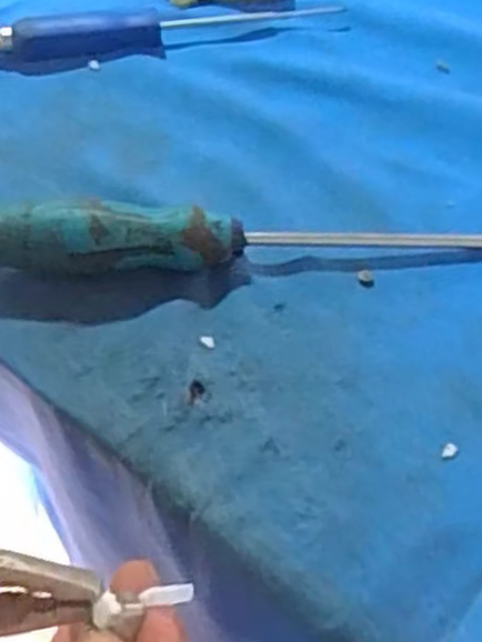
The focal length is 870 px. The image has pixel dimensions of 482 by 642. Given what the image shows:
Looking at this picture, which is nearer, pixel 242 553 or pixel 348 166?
pixel 242 553

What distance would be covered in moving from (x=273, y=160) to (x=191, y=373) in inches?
4.82

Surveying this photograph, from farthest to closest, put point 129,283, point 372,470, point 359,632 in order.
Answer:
point 129,283 → point 372,470 → point 359,632

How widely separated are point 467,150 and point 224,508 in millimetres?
212

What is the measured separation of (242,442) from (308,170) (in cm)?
14.0

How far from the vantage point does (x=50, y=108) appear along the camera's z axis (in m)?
0.431

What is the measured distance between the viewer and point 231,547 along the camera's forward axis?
0.315 meters

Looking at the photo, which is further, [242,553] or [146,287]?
[146,287]

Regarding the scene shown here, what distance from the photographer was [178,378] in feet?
1.124

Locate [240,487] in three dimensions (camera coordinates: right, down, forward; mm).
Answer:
(0, 59, 324)

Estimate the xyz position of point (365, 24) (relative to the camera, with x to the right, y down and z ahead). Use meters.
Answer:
(0.070, -0.165, 0.469)

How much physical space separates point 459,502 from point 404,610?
0.145ft

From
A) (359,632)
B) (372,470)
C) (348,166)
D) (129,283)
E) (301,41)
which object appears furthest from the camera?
(301,41)

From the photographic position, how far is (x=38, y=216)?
0.352 m

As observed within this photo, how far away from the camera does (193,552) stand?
0.326 m

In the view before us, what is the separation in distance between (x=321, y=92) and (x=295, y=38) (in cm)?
4.8

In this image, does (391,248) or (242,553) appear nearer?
(242,553)

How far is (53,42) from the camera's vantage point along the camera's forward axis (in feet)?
1.451

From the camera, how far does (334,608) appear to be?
30.1cm

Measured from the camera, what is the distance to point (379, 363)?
35.3 centimetres

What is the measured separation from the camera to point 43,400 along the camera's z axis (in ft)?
1.134

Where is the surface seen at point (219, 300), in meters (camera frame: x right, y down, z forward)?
(-0.009, -0.009, 0.365)

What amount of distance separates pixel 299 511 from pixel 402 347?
0.082 m
